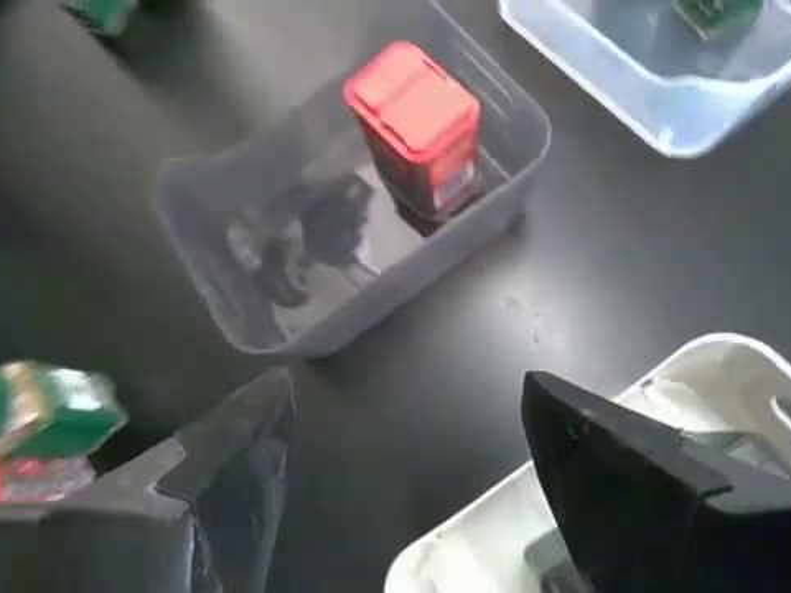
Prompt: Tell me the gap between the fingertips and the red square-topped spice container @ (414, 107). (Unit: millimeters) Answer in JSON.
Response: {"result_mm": 226}

